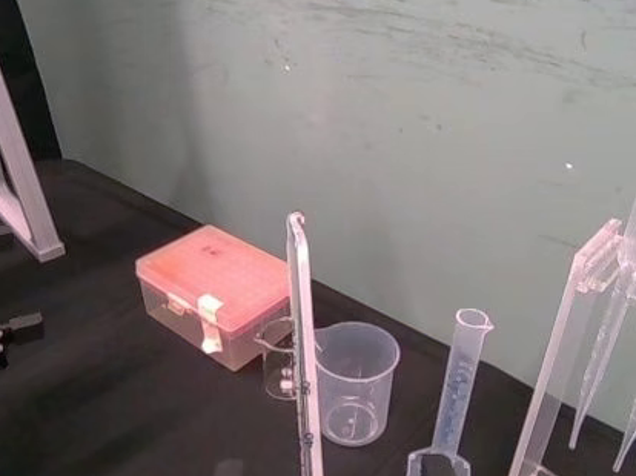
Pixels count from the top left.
**Order the point at (301, 125) and the point at (139, 74) by distance to the camera: which is closest?**
point at (301, 125)

**Give an estimate of the distance between the point at (301, 125) and the point at (220, 183). [metres] Digits only.**
0.256

**How far does the point at (220, 183) lie from the point of view of this shot? [metres] Digits only.**
1.076

**What depth would a depth sensor at the camera report for the point at (616, 438)? [metres] Digits only.**
0.407

**The point at (36, 43) is how far from the camera? [metres] Digits only.**
1.310

**Q: distance between the point at (139, 74) and the point at (89, 171)? [metres] Digits only.**
0.396

